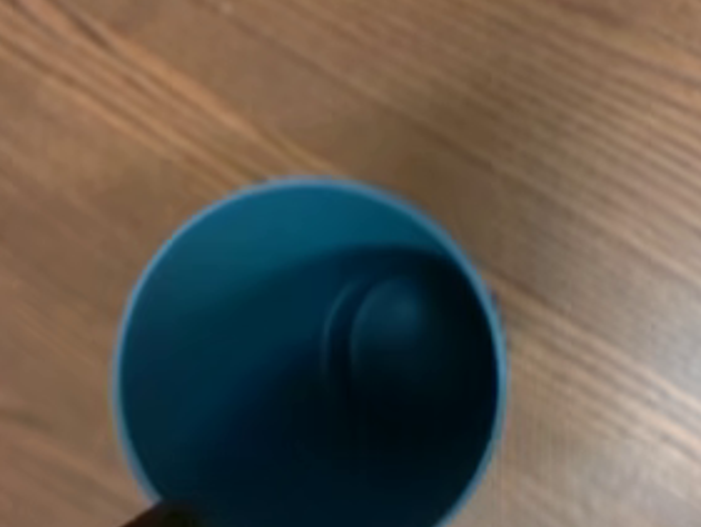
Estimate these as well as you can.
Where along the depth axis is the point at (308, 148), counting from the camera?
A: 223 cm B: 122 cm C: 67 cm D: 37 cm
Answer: D: 37 cm
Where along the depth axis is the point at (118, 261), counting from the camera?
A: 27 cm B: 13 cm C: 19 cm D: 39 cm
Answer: D: 39 cm
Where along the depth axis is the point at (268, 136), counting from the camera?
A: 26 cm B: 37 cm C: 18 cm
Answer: B: 37 cm
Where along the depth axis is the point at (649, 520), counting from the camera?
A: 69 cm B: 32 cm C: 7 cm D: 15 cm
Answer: B: 32 cm
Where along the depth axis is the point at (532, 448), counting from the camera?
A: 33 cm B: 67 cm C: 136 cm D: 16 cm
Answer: A: 33 cm
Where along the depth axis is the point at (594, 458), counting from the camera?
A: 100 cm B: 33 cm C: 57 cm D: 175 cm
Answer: B: 33 cm
